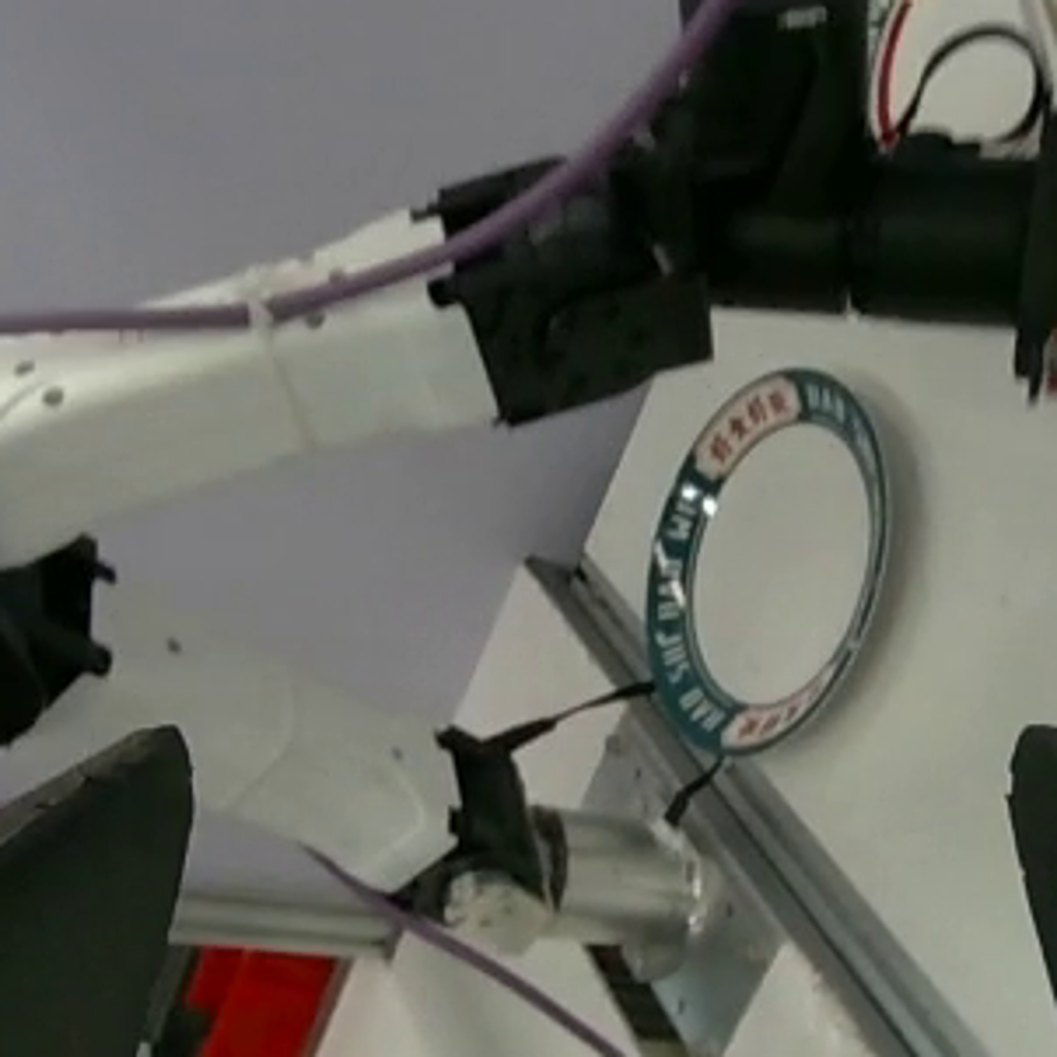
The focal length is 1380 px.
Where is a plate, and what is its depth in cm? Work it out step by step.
Location: (771, 544)
Edge pixels: (705, 749), (829, 377)
Span in pixels = sqrt((829 - 705)^2 + (749 - 377)^2) = 392 px
Actual span: about 19.7 cm
Distance = focal length * actual span / span in pixels = 1380 * 19.7 / 392 = 69.4 cm
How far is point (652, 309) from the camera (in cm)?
42.2
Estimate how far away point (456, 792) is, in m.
0.613
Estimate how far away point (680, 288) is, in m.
0.421
